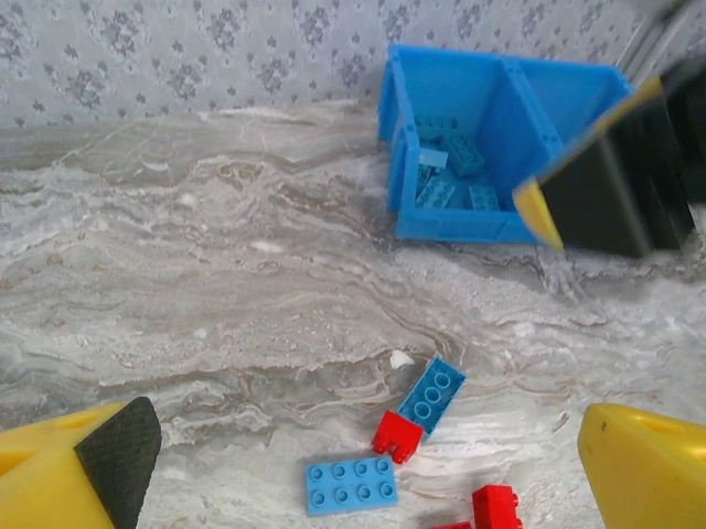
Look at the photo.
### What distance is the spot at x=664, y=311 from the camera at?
463 mm.

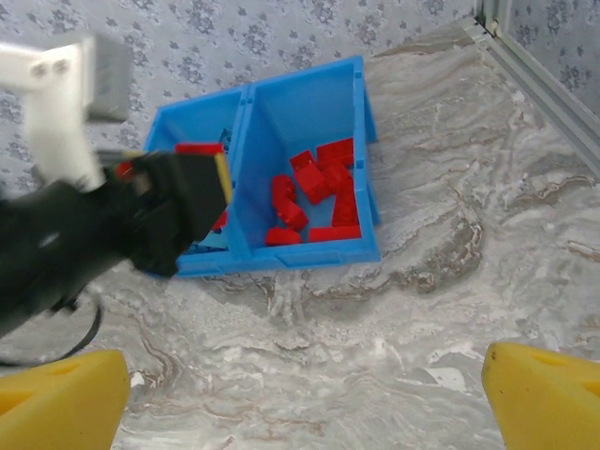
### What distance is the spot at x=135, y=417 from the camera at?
428 mm.

